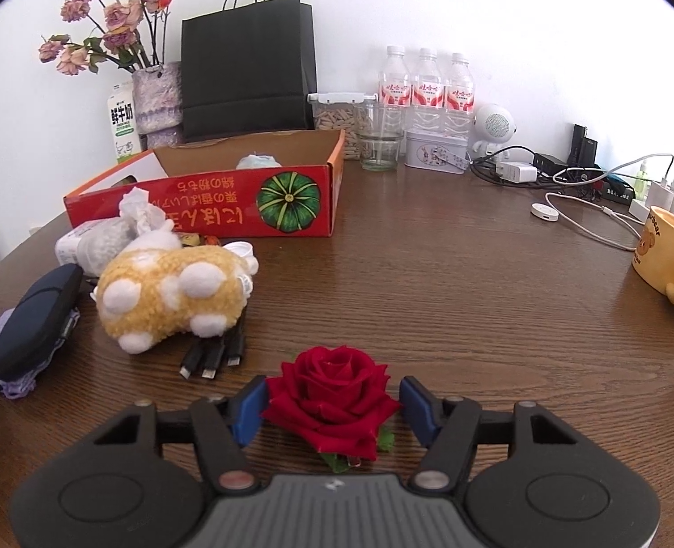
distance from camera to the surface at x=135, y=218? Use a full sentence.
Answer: In camera coordinates, the surface at x=135, y=218 has a depth of 280 millimetres.
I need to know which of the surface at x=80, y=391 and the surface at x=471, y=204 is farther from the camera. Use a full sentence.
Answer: Of the two, the surface at x=80, y=391 and the surface at x=471, y=204, the farther is the surface at x=471, y=204.
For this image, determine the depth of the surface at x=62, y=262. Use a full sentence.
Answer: The camera is separated from the surface at x=62, y=262 by 264 millimetres.
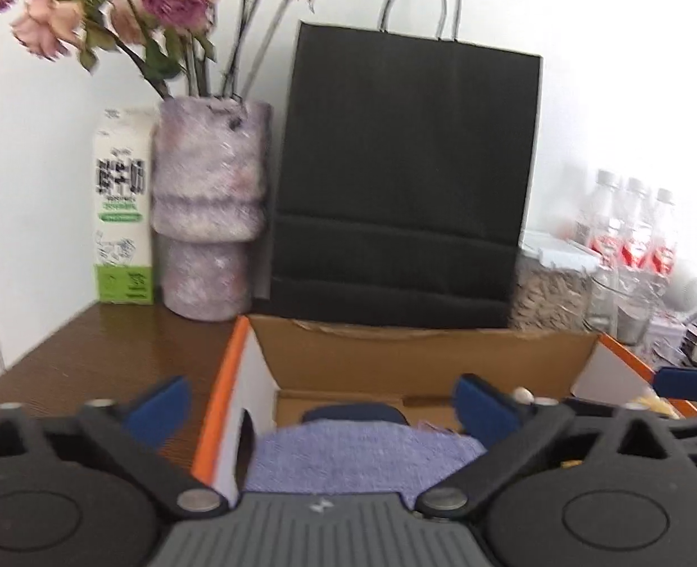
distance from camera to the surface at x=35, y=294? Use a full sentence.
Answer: In camera coordinates, the surface at x=35, y=294 has a depth of 568 millimetres.
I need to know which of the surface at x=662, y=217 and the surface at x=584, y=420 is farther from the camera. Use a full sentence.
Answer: Of the two, the surface at x=662, y=217 and the surface at x=584, y=420, the farther is the surface at x=662, y=217.
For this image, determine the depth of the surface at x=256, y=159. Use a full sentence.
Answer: The camera is separated from the surface at x=256, y=159 by 413 millimetres.
